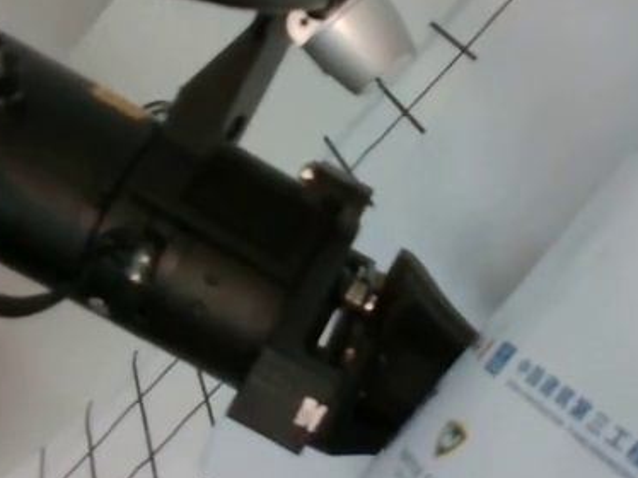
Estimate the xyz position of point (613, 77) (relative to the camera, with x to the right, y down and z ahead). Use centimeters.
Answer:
(10.0, -5.4, 35.1)

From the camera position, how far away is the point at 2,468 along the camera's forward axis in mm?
613

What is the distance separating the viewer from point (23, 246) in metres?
0.272

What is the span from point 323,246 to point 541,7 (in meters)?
0.245

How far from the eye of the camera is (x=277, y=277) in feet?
0.857

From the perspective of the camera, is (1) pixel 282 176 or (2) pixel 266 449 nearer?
(1) pixel 282 176

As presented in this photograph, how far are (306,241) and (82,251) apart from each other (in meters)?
0.056

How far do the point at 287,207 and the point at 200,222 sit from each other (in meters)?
0.023

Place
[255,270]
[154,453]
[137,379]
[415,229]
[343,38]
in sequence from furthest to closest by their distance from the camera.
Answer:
[137,379] → [154,453] → [415,229] → [343,38] → [255,270]

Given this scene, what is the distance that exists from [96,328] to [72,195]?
1.239 feet

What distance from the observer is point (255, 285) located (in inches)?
10.29

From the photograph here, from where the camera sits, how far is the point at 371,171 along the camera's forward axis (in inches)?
19.56

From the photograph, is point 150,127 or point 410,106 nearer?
point 150,127

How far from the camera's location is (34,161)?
266 mm

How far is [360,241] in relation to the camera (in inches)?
17.92

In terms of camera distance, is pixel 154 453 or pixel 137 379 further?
pixel 137 379

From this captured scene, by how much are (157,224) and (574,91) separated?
0.174 m

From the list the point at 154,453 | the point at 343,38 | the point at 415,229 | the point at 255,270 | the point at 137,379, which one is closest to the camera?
the point at 255,270

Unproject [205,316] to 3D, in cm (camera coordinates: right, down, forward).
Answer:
(-2.9, 2.0, 26.3)

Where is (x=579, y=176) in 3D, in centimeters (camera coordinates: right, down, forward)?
(8.5, -2.0, 33.5)

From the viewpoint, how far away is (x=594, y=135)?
1.119 feet

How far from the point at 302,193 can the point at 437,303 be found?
4.6cm

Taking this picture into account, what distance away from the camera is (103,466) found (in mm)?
521
